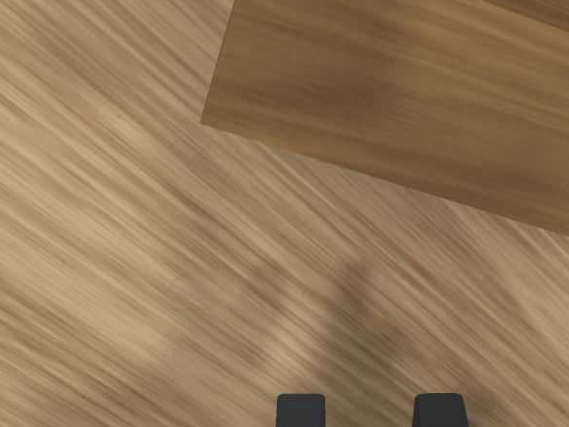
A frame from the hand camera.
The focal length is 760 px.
depth from camera for the block @ <469, 91>
Round it.
15 centimetres

Does the spot at pixel <106, 334> fall at a range of less than 20 centimetres from the camera?
no

Measured from the camera, is the spot at pixel <345, 119> farther than the spot at pixel <159, 299>?
no

Which object lies further away from the lens, the spot at pixel <125, 304> or the spot at pixel <564, 167>?
the spot at pixel <125, 304>

distance from the spot at pixel <67, 185> to the block @ <469, 91>? Round it.
12 centimetres

Tell me how far into the scene the spot at pixel <488, 235> sits, measured from the camera. Round it.
22 centimetres

Measure the spot at pixel <564, 167> to the spot at pixel <106, 334>, straight line. Round it.
16 centimetres

